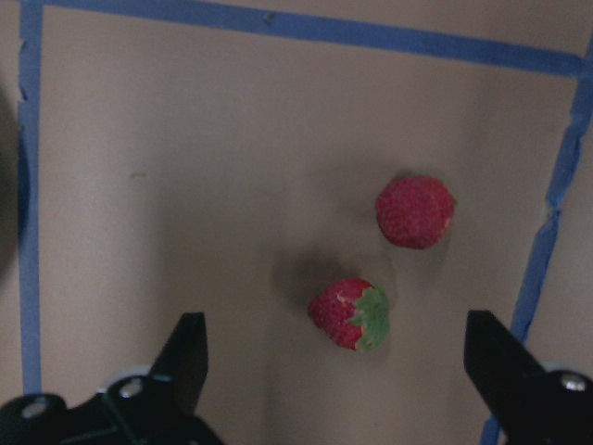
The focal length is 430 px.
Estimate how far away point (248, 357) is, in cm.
21.4
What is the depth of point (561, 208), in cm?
19.2
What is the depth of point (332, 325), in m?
0.180
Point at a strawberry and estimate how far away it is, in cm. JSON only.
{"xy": [350, 310], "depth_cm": 17.7}
